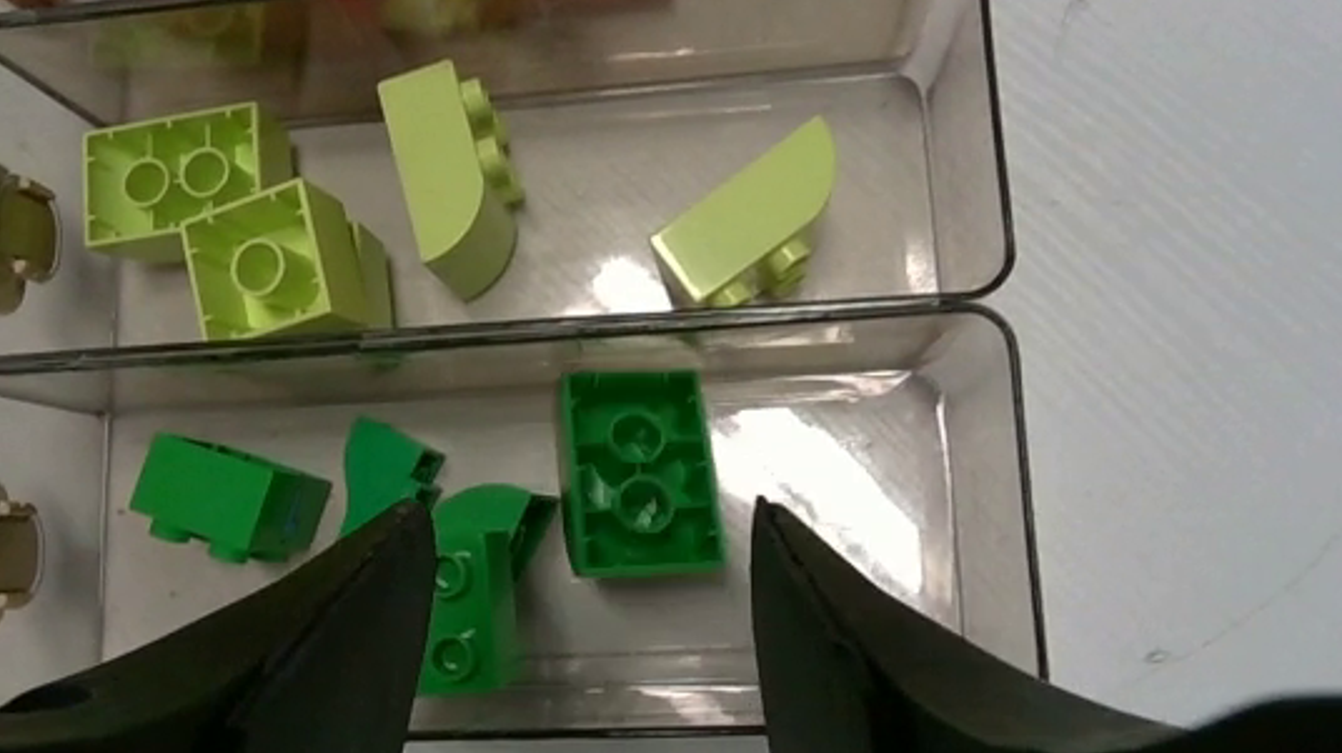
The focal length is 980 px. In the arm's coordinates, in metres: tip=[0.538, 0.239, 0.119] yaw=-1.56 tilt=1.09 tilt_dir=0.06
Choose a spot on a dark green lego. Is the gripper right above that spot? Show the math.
Dark green lego: at (634, 429)
Where the gripper would land: (636, 554)
Gap right in the picture ≈ -0.001 m
Gap up in the picture ≈ 0.029 m
Picture right, in the arm's axes = (cos(yaw), sin(yaw)) = (cos(-1.56), sin(-1.56)) = (0.011, -1.000)
Picture up, in the arm's axes = (-sin(yaw), cos(yaw)) = (1.000, 0.011)
Move = gap right * picture right + gap up * picture up = -0.001 * (0.011, -1.000) + 0.029 * (1.000, 0.011) = (0.029, 0.001) m
Target = tip + move = (0.538, 0.239) + (0.029, 0.001) = (0.567, 0.240) m
Length of the move = sqrt(0.029^2 + 0.001^2) = 0.029 m
Lined up (within 0.02 m)? 0.029 >= 0.02, so no
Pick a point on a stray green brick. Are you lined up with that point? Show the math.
Stray green brick: at (161, 171)
Where the gripper would land: (636, 554)
Gap right in the picture ≈ -0.123 m
Gap up in the picture ≈ 0.097 m
Picture right, in the arm's axes = (cos(yaw), sin(yaw)) = (cos(-1.56), sin(-1.56)) = (0.011, -1.000)
Picture up, in the arm's axes = (-sin(yaw), cos(yaw)) = (1.000, 0.011)
Move = gap right * picture right + gap up * picture up = -0.123 * (0.011, -1.000) + 0.097 * (1.000, 0.011) = (0.096, 0.124) m
Target = tip + move = (0.538, 0.239) + (0.096, 0.124) = (0.634, 0.363) m
Length of the move = sqrt(0.096^2 + 0.124^2) = 0.157 m
Lined up (within 0.02 m)? 0.157 >= 0.02, so no
